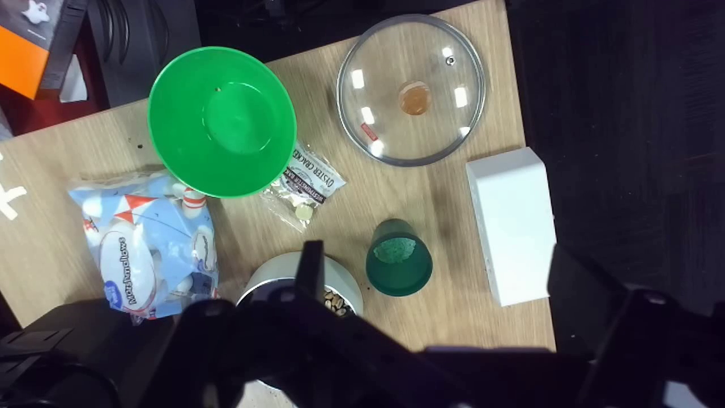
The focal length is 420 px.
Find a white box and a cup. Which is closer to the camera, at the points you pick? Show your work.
White box: at (507, 174), depth ≈ 46.6 cm
Cup: at (399, 262), depth ≈ 55.5 cm
Compare the depths: 46.6 < 55.5
Closer to the camera: white box
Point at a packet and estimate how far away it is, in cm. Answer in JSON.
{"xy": [310, 180], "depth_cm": 51.1}
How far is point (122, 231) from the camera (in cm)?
48.8
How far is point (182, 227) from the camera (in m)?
0.499
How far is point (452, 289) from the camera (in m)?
0.586
